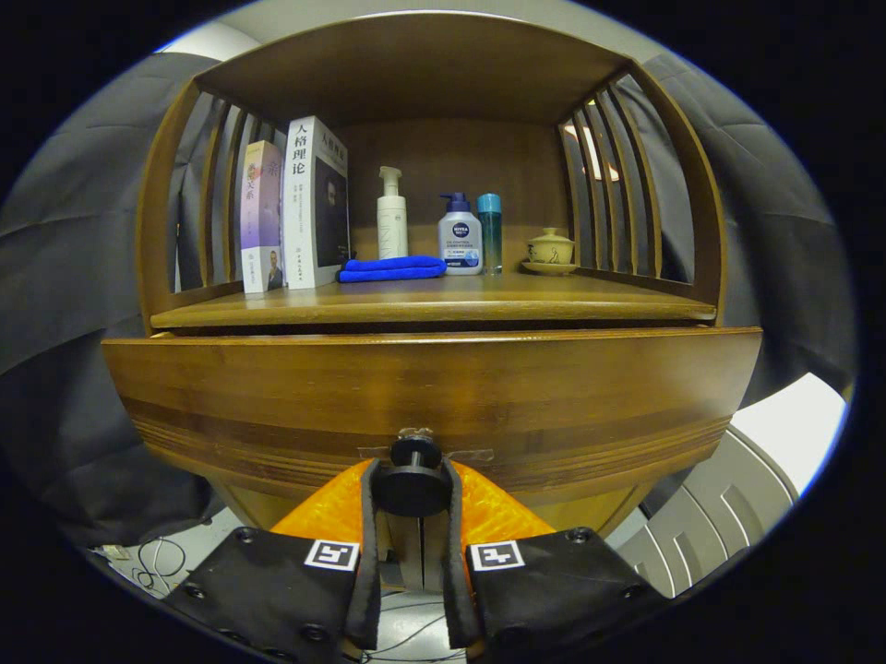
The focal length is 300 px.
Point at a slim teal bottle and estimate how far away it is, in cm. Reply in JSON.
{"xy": [490, 231], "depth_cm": 40.7}
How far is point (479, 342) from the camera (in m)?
0.132
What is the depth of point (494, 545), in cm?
6.2
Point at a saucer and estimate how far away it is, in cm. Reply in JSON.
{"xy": [550, 269], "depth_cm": 40.1}
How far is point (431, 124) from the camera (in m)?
0.424
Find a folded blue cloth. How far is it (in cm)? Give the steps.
Location: (392, 265)
Endpoints: (340, 271), (446, 265)
Apparent span = sqrt((446 - 340)^2 + (271 - 265)^2) = 106 px
True span ≈ 13.4 cm
Depth = focal length * true span / apparent span = 300 * 13.4 / 106 = 37.9 cm
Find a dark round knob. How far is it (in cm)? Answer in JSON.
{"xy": [413, 480], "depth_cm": 11.2}
